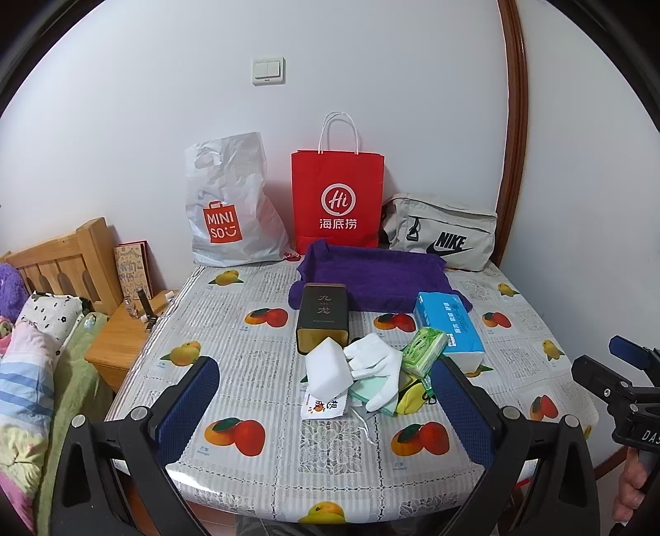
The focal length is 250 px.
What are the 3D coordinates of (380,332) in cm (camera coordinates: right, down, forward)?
(10.1, 8.4, 45.3)

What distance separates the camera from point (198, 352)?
0.392 m

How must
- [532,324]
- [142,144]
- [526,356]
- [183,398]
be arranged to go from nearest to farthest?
[183,398]
[526,356]
[532,324]
[142,144]

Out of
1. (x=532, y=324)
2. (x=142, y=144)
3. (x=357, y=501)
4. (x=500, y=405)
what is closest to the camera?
(x=357, y=501)

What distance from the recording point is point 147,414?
60mm

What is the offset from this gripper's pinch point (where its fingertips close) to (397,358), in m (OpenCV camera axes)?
(0.094, 0.060, 0.184)

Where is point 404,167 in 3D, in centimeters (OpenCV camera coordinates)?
(23.6, -35.8, 67.5)

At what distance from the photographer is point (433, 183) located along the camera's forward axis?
2.309ft

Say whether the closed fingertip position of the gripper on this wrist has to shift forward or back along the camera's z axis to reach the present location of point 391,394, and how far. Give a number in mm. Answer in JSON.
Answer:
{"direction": "forward", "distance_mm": 157}

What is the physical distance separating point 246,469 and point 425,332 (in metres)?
0.313

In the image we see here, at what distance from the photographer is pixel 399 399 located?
31.0 centimetres

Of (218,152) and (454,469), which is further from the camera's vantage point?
(218,152)

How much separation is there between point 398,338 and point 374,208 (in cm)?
34.8

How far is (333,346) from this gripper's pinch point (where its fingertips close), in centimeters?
22.2

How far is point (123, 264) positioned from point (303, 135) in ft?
2.536

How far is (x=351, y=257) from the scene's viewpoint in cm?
65.5

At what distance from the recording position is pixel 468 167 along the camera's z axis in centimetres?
67.0

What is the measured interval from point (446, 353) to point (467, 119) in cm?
72.8

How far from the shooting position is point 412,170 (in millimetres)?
679

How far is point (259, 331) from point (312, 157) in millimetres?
410

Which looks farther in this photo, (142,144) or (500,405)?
(142,144)

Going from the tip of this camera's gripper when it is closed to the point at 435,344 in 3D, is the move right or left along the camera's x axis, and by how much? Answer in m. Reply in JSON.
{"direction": "right", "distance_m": 0.156}

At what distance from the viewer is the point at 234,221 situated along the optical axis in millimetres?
531

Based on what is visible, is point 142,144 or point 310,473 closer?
point 310,473

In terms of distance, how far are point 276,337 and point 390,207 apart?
47.3cm

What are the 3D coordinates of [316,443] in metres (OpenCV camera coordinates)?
(-0.012, 0.199, 0.277)

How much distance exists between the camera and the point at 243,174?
489 millimetres
